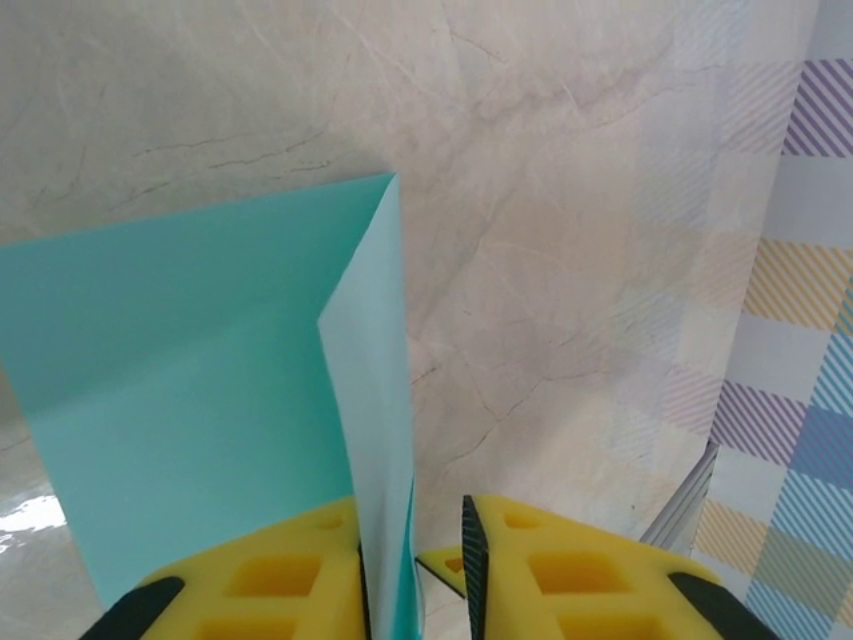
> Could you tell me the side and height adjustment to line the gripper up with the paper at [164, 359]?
left 54 mm; up 18 mm
